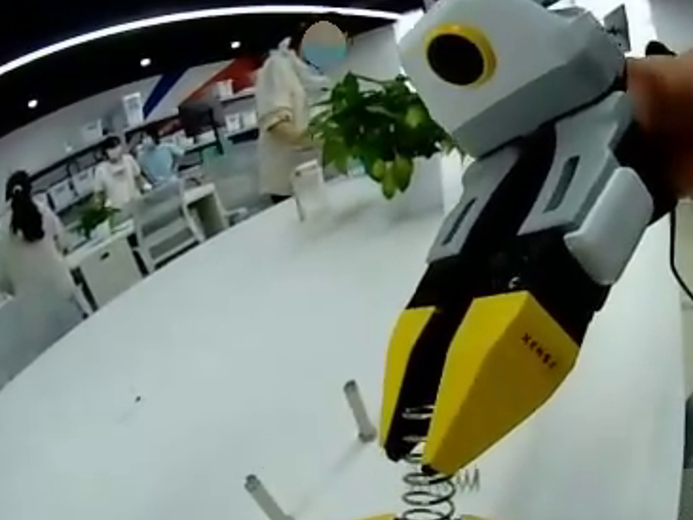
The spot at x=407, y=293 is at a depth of 53 centimeters.
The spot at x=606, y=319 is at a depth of 36 centimeters.
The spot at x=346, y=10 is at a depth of 520 centimeters.
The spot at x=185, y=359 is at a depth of 54 centimeters.
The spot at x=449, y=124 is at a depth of 16 centimeters.
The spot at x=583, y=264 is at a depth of 9 centimeters.
